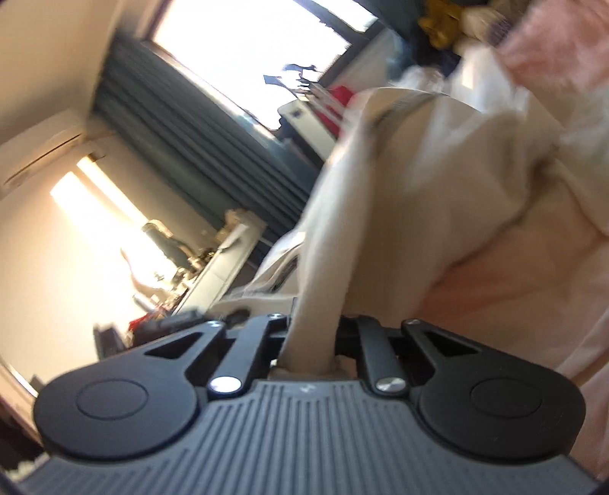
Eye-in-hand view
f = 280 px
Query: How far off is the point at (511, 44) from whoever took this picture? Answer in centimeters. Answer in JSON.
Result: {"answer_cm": 29.2}
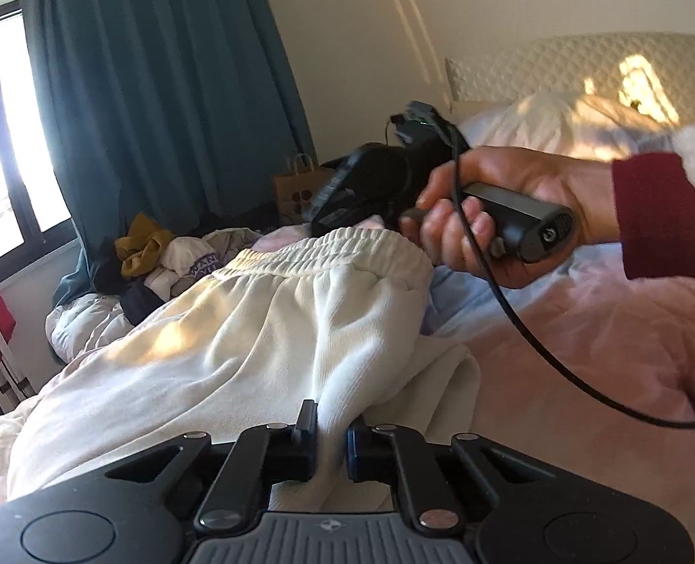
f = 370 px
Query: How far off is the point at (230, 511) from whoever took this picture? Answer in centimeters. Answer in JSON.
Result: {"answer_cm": 5.7}
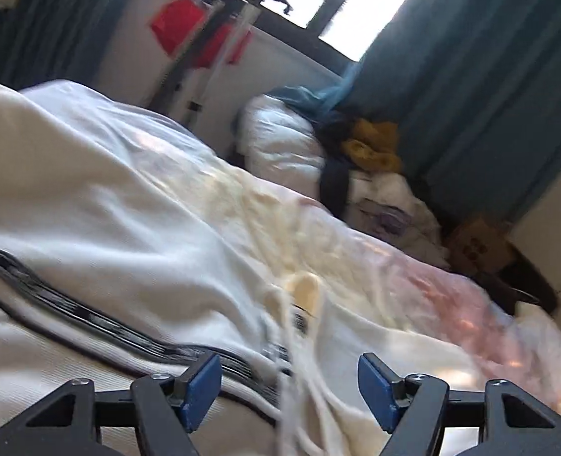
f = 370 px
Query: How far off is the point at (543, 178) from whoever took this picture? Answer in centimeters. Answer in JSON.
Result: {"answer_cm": 194.1}
